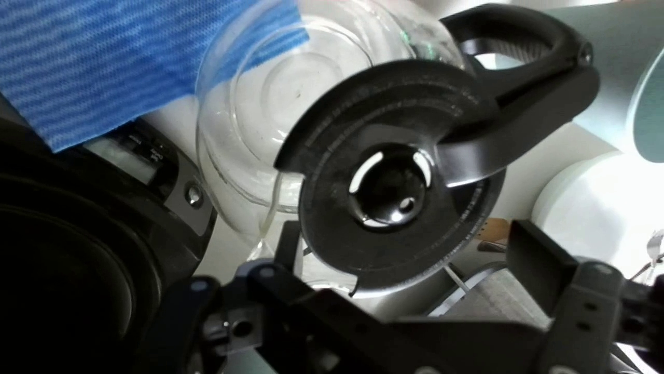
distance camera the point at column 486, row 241 39.1cm
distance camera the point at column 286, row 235 14.1cm
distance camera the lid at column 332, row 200 14.1cm
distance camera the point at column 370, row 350 7.5cm
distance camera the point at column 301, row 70 24.2cm
